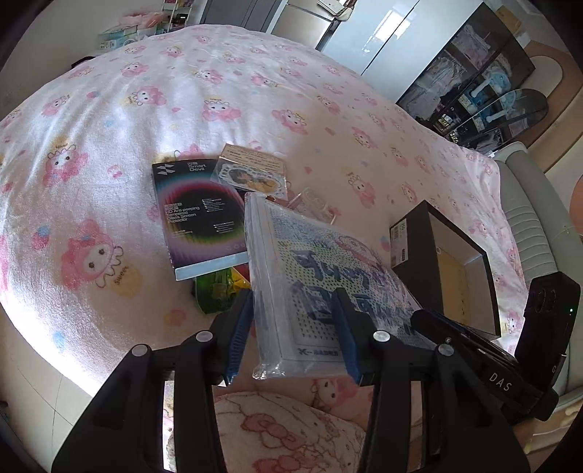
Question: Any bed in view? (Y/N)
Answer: Y

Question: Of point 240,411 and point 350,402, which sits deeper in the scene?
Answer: Point 350,402

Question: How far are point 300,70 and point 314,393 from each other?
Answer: Approx. 93.1 cm

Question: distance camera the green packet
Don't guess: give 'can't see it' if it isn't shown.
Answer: Approx. 23.7 cm

